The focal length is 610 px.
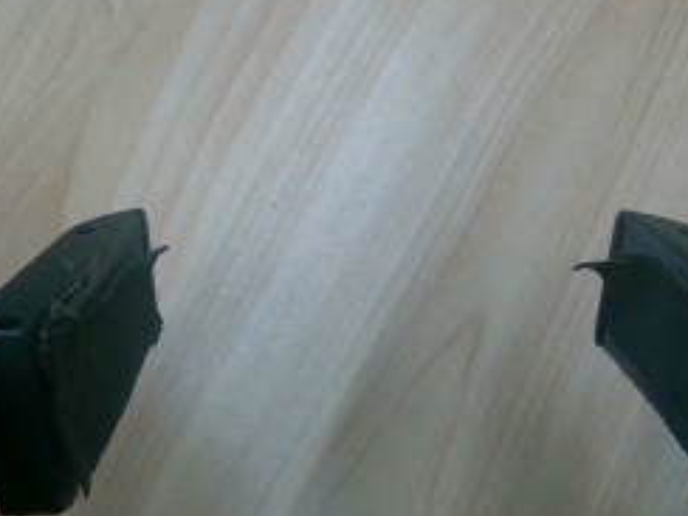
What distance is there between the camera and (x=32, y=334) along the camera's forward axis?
7.0cm

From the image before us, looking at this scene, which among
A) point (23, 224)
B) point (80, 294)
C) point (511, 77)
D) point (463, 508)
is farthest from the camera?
point (23, 224)

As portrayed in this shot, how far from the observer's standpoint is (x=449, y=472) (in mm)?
128

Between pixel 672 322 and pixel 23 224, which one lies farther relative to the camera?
pixel 23 224

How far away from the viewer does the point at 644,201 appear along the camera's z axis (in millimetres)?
139

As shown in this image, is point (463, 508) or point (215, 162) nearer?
point (463, 508)

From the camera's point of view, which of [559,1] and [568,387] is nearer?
[568,387]

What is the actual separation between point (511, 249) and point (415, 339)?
3.0 cm

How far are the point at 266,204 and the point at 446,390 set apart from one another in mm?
67

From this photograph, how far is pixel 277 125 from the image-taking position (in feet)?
0.557

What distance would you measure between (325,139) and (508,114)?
0.048 meters

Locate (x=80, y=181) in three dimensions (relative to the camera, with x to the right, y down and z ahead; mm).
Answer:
(-78, -23, 180)

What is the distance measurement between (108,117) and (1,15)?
76 millimetres

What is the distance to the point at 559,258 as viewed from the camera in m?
0.139

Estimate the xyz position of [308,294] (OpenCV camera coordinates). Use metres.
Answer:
(-0.009, 0.009, 0.149)

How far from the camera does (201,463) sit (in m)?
0.140

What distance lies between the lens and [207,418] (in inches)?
5.66

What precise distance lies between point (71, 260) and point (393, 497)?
0.268ft

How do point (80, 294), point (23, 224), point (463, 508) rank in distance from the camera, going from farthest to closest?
point (23, 224)
point (463, 508)
point (80, 294)

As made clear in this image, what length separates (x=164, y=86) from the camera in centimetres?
18.5

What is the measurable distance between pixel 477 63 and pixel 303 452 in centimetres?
10.8

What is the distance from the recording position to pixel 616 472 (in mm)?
121

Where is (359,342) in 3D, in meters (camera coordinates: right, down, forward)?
(0.003, 0.020, 0.142)
